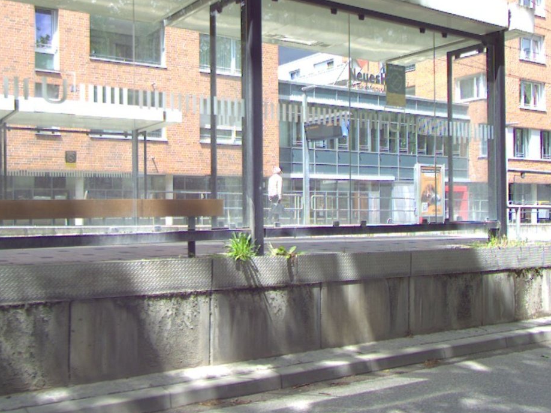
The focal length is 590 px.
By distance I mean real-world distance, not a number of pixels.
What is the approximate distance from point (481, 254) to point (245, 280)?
10.5ft

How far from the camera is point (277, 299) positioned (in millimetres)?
5235

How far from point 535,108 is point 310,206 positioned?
24.5m

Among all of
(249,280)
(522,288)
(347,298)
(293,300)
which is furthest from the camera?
(522,288)

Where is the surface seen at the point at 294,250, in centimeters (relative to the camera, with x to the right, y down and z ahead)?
(15, 38, 537)

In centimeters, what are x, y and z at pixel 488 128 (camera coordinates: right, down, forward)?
(248, -89, 741)

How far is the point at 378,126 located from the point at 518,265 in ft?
8.91

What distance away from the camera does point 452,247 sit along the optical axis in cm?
677

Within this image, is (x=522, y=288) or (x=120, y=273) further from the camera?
(x=522, y=288)

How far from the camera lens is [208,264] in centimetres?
484

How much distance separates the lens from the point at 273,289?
526 centimetres

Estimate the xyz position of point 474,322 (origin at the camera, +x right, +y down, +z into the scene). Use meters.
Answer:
(2.15, 1.23, 6.92)

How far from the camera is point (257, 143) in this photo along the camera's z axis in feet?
17.2

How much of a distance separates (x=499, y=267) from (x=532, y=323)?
0.67 m

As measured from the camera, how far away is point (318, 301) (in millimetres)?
5547

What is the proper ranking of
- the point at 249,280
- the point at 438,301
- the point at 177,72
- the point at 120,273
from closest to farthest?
the point at 120,273 → the point at 249,280 → the point at 438,301 → the point at 177,72

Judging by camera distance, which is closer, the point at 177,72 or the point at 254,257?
the point at 254,257

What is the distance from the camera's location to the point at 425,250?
650cm

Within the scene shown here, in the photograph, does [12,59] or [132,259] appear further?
[12,59]

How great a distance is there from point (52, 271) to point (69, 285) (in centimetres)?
16

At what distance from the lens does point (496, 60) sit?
24.2 ft

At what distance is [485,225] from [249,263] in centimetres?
349

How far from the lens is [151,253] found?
4936 mm
